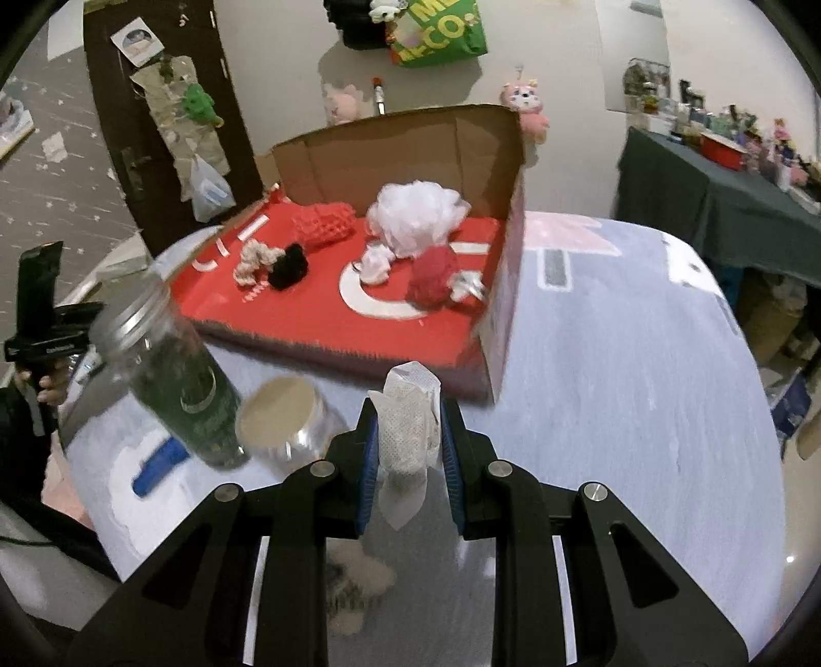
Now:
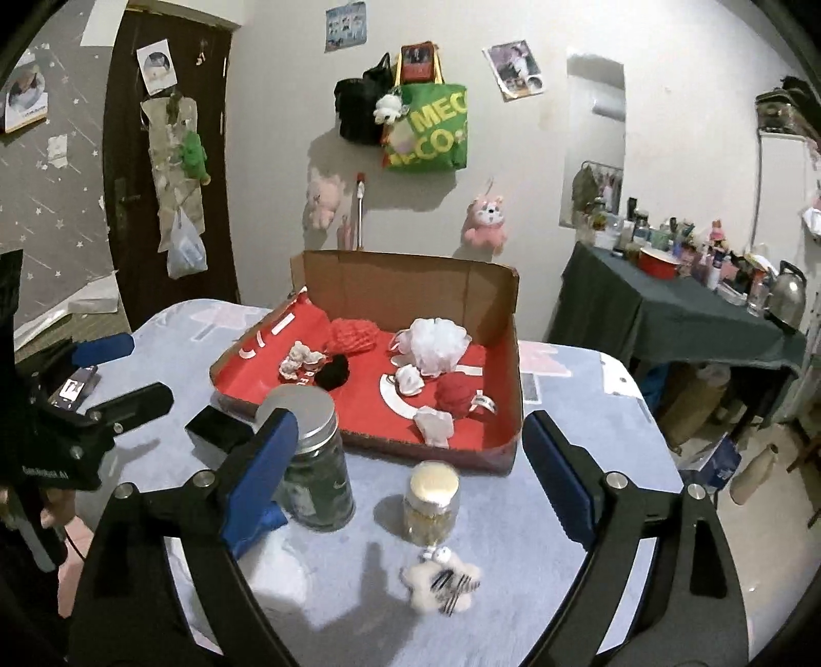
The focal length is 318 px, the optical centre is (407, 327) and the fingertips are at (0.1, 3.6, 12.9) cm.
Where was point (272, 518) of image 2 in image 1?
[171, 449]
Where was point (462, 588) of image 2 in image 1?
[343, 605]
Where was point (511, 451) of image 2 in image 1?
[475, 361]
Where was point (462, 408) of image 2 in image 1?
[432, 293]
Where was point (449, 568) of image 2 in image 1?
[336, 563]
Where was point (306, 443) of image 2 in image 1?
[125, 342]
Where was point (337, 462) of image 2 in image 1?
[174, 370]
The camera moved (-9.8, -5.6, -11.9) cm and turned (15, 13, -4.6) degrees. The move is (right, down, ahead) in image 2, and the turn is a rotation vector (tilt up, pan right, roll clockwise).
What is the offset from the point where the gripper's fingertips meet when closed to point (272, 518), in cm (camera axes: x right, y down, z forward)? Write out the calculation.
Match in image 1: (171, 449)
Lens distortion: too large to triangulate
Depth ≈ 22.4 cm
Right of the camera ≈ -11.8 cm
Down from the camera ≈ 16.8 cm
From the fingertips = (right, down, depth) − fingertips = (-11.8, 16.8, 22.4) − (0.1, 3.6, 12.9) = (-11.9, 13.2, 9.5) cm
Between the fingers? no
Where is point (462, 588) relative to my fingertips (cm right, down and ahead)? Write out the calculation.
Match in image 1: (343, 605)
Lens distortion: too large to triangulate
Depth ≈ 17.7 cm
Right of the camera ≈ 4.2 cm
Down from the camera ≈ 19.7 cm
From the fingertips = (right, down, depth) − fingertips = (4.2, 19.7, 17.7) − (0.1, 3.6, 12.9) = (4.1, 16.1, 4.8) cm
Between the fingers? no
